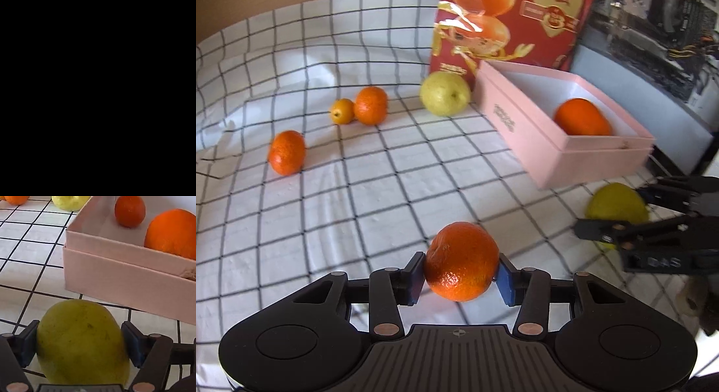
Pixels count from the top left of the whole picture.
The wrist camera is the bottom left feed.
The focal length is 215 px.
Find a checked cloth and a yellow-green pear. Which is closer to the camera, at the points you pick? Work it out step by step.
Checked cloth: pixel (9, 242), depth ≈ 26.6 cm
Yellow-green pear: pixel (82, 343), depth ≈ 9.8 cm
Comparison: 9.8 < 26.6
Closer to the camera: yellow-green pear
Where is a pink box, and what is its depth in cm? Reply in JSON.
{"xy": [164, 294], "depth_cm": 16.7}
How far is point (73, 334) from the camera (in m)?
0.100
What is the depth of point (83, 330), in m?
0.101
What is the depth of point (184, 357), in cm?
8.0
